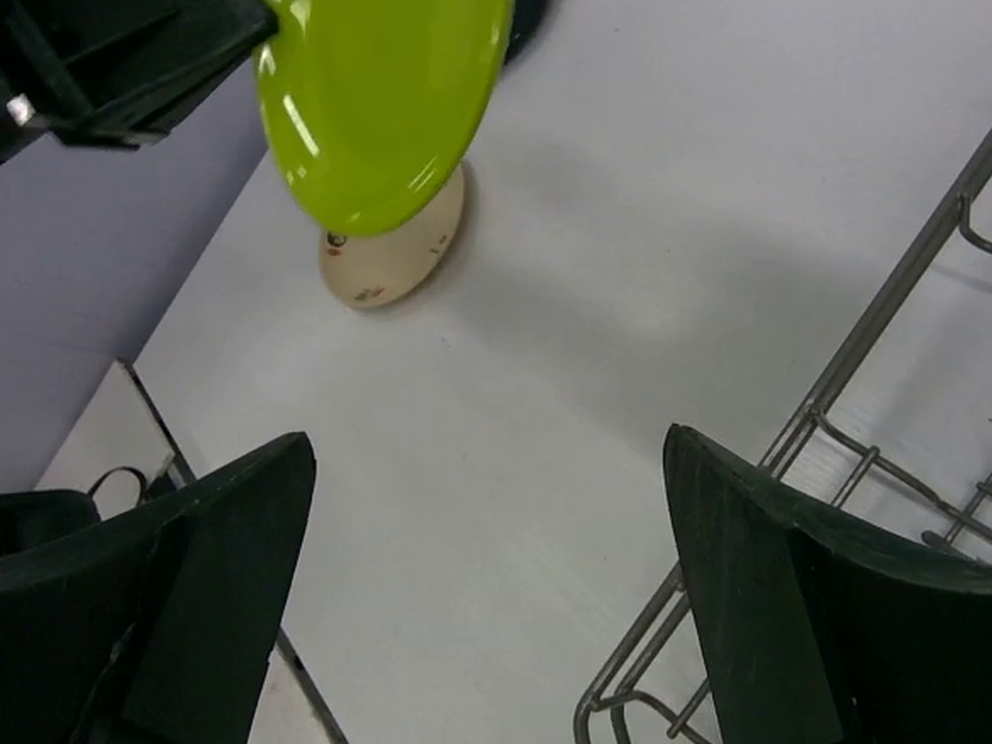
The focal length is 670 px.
1. For the lime green plate near x=378, y=70, what's the left/right correction for the gripper, in mm?
My estimate is 41 millimetres to the left.
2. side-to-side offset of the dish rack near x=816, y=409 from fingertips
Use mm.
123 millimetres to the right or so.
3. Tell me how much farther the gripper must advance to line up with the lime green plate near x=378, y=70. Use mm.
Estimated 149 millimetres.
